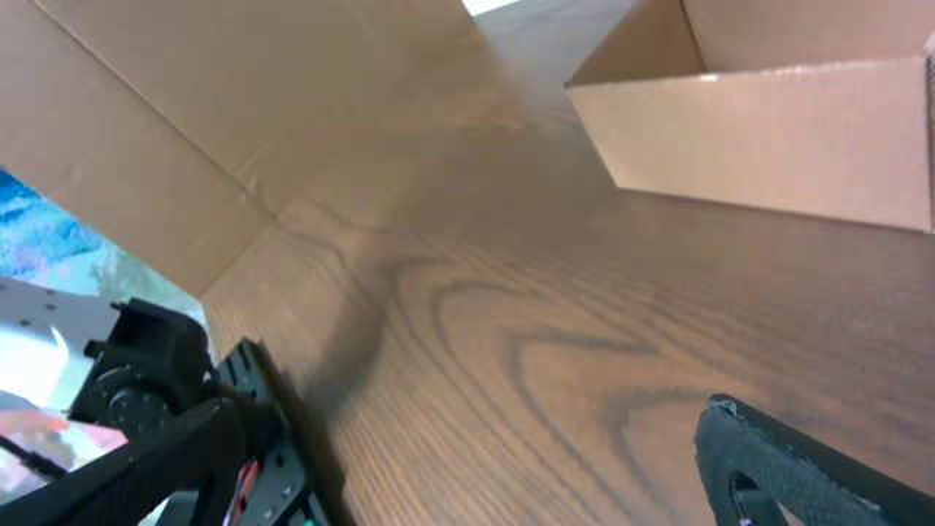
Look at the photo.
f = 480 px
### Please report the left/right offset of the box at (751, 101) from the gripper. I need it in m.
0.14 m right

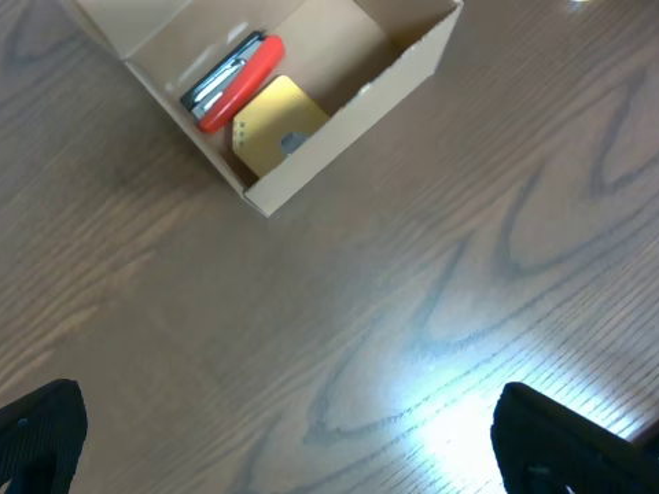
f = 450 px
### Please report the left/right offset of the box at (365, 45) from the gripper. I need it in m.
0.07 m right

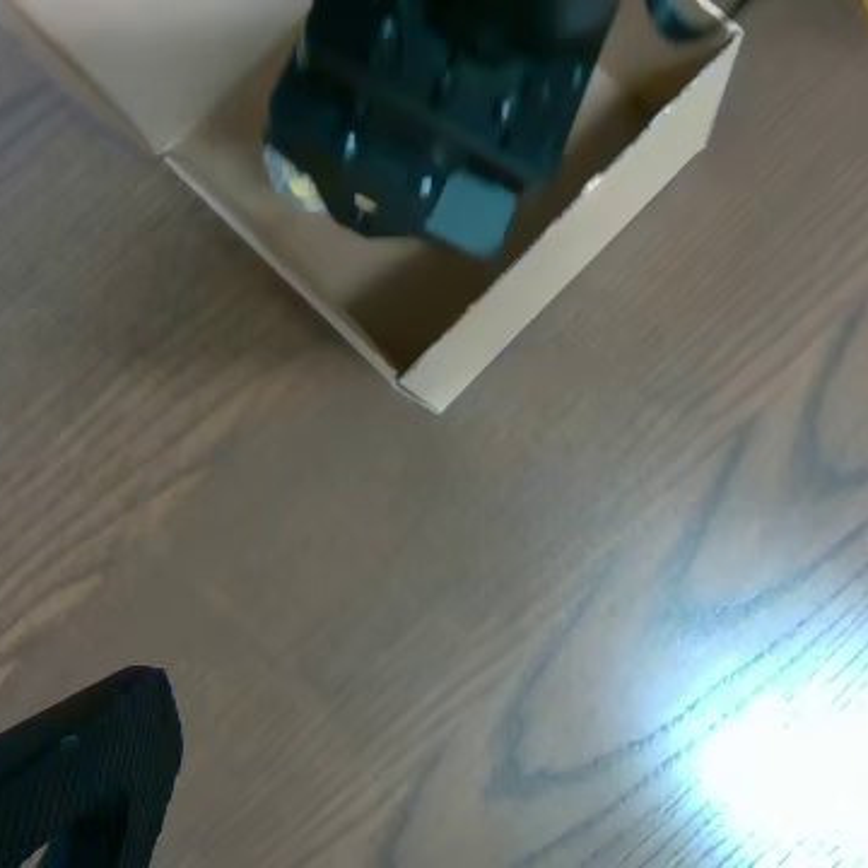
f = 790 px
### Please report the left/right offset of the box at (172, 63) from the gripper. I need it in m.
0.14 m left

